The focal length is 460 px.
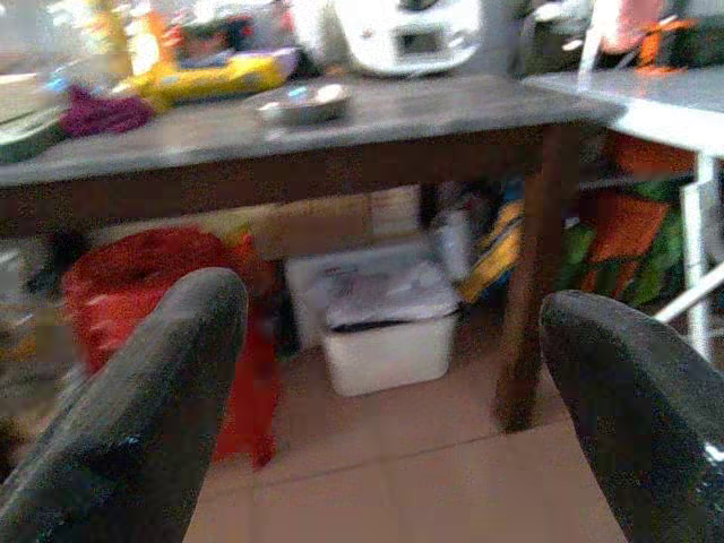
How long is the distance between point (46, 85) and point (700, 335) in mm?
1176

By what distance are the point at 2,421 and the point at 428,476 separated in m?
0.80

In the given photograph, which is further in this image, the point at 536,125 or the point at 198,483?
the point at 536,125

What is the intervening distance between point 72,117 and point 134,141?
12.8 centimetres

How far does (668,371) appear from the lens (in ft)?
0.21

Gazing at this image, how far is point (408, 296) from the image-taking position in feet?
3.30

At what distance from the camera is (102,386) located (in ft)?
0.20

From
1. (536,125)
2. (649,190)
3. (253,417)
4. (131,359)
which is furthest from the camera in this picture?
(649,190)

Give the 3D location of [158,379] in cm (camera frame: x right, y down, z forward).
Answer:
(-2.9, 1.5, 6.4)

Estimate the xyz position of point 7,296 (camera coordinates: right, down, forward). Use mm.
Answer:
(-818, 60, 1039)

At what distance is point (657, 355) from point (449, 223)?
109.1 cm

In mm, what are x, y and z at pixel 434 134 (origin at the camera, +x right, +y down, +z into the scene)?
(87, -172, 574)

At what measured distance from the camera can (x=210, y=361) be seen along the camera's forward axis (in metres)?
0.08

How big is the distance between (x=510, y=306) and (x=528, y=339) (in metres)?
0.07

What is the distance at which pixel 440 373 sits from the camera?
3.697 feet

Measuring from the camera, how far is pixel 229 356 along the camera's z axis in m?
0.09

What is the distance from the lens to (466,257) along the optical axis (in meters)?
1.11

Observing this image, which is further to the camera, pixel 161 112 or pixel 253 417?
pixel 253 417

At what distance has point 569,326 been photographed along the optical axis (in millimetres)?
89

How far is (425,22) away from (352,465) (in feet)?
2.98

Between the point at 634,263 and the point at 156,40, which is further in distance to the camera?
the point at 634,263

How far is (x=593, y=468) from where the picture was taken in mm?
82

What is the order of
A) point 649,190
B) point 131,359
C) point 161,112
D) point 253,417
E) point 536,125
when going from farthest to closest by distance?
point 649,190
point 253,417
point 161,112
point 536,125
point 131,359
